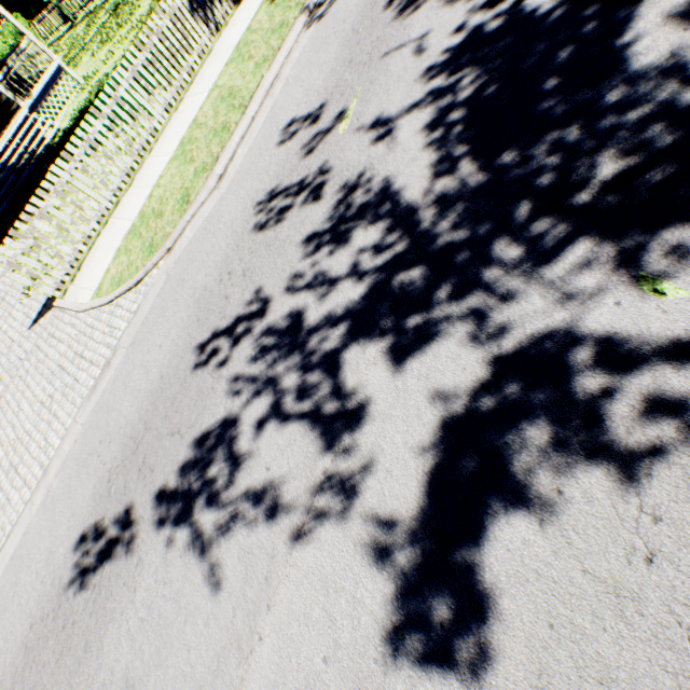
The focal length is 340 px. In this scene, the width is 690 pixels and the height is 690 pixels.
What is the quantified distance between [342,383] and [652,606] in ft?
8.47

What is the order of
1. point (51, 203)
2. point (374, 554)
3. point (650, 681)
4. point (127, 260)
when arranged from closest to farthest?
point (650, 681) < point (374, 554) < point (127, 260) < point (51, 203)

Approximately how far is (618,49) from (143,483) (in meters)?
6.98

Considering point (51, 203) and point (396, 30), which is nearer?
point (396, 30)

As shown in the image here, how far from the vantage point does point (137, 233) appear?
6.87 meters

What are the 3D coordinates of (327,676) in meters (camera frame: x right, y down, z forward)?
(-0.13, 2.51, 2.61)

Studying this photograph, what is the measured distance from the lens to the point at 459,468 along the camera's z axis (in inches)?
106

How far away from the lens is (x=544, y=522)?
2334 millimetres

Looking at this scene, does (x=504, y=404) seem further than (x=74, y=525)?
No

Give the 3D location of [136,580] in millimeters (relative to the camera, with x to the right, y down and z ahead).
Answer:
(-2301, 2598, 3805)

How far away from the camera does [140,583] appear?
12.3 ft

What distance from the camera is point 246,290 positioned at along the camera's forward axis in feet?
15.5

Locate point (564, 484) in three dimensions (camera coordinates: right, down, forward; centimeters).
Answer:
(150, 95, 236)

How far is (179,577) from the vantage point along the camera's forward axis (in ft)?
11.7

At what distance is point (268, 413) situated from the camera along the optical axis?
377cm

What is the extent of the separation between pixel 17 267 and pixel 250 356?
6.43m

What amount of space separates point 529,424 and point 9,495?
7821 mm

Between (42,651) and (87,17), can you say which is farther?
(87,17)

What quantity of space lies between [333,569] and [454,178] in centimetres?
398

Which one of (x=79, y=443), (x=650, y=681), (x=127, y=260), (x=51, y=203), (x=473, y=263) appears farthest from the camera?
(x=51, y=203)

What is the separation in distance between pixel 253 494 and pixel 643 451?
127 inches

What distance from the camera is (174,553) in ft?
12.1

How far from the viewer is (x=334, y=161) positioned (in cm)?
486
